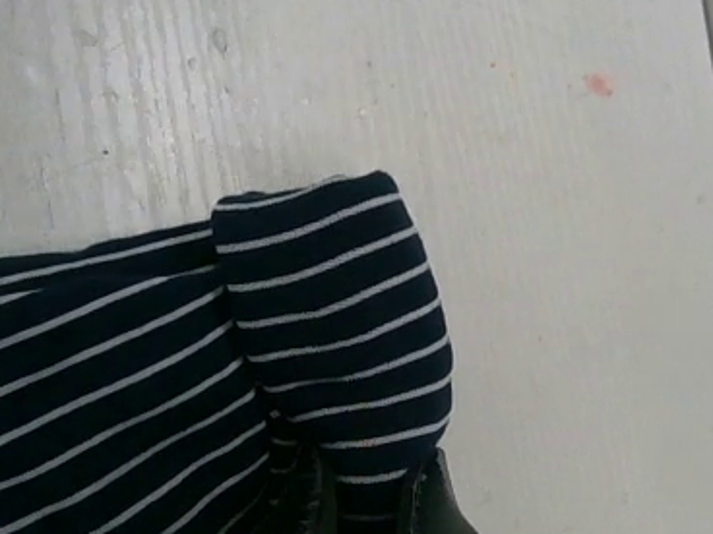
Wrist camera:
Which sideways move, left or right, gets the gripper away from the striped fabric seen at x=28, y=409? Right.
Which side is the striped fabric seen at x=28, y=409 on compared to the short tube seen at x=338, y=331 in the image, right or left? Left.
